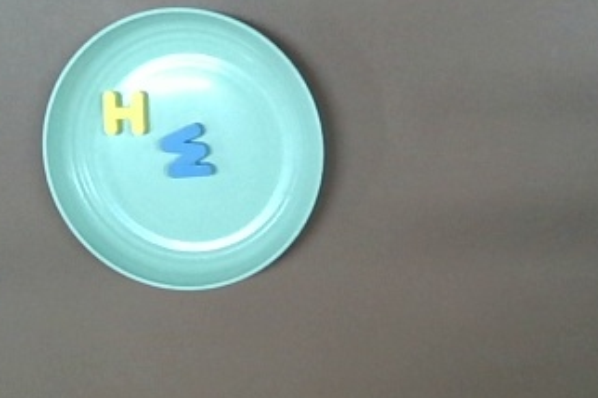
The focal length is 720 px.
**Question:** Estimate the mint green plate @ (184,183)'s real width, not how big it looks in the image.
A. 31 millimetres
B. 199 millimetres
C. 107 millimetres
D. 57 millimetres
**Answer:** B

